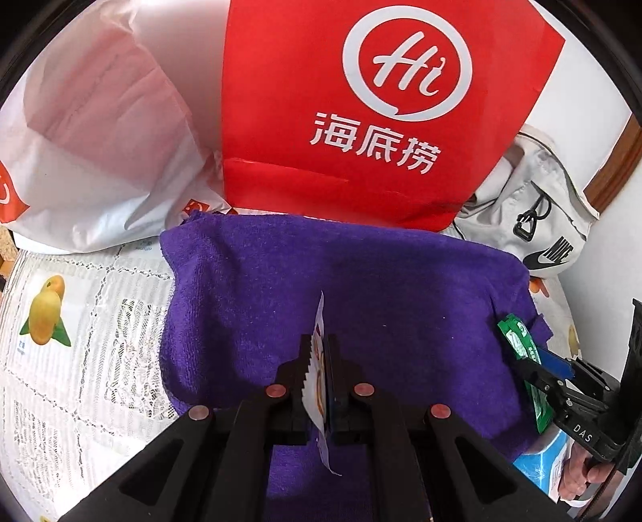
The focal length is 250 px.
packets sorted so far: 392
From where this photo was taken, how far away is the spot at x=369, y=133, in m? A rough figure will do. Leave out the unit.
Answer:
0.15
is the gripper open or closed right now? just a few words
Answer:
closed on a thin packet
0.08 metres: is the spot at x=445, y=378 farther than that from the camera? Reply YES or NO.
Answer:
YES.
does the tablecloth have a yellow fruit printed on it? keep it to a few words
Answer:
yes, it does
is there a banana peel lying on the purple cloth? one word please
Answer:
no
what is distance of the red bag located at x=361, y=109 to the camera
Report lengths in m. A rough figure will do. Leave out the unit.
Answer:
0.13
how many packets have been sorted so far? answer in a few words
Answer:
392 packets
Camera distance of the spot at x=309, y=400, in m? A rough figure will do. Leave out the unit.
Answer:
0.07
